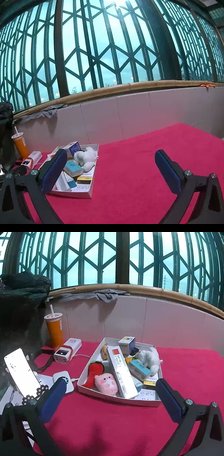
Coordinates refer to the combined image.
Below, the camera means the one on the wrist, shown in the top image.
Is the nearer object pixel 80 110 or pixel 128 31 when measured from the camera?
pixel 80 110

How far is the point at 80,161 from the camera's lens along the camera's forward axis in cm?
37.3

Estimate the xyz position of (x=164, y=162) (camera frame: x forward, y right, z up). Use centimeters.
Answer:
(8.3, 5.0, -4.7)

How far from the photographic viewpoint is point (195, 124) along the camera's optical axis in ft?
2.31

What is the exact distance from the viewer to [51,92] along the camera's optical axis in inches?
28.27

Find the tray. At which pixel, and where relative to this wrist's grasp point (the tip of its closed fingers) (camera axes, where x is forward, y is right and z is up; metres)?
(85, 193), offset (0.108, -0.079, -0.195)

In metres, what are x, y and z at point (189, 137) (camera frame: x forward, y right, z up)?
(0.452, 0.425, -0.129)

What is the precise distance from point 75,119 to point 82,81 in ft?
1.09

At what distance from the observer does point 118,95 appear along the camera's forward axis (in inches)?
23.51

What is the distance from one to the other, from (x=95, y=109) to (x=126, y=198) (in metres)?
0.44

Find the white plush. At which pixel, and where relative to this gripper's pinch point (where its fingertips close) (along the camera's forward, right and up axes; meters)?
(85,157), offset (0.246, -0.100, -0.131)

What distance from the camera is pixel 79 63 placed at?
721mm

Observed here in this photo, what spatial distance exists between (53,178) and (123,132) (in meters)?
0.55

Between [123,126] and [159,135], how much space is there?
0.710 ft

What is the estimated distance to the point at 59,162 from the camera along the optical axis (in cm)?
8.5

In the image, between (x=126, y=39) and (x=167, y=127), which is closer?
(x=167, y=127)

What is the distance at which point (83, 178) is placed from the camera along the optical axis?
307 millimetres

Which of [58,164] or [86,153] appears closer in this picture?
[58,164]

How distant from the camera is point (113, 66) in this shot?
774 mm
